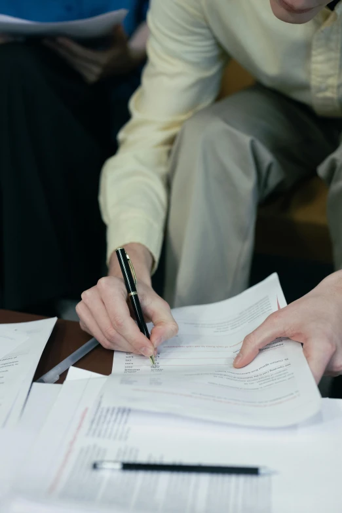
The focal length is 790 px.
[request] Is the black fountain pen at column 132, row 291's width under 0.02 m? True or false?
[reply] true
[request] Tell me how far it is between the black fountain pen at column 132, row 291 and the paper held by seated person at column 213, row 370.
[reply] They're about 0.14 m apart.
